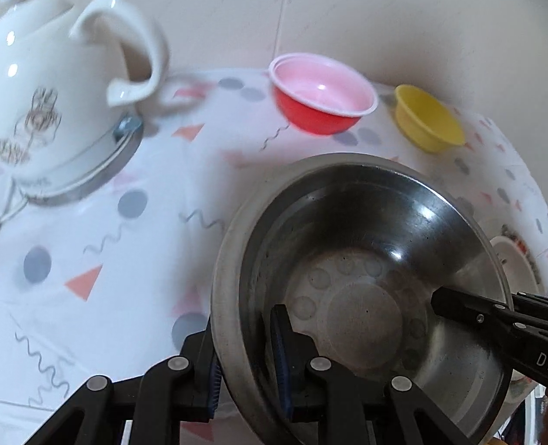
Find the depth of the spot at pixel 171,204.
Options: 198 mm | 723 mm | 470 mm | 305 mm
198 mm
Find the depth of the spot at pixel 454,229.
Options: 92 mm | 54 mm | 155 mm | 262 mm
155 mm
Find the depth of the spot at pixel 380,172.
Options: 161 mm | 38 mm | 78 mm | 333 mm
161 mm
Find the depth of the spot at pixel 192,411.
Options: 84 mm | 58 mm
58 mm
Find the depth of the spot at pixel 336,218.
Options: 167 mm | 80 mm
167 mm
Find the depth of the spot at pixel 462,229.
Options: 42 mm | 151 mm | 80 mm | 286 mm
151 mm
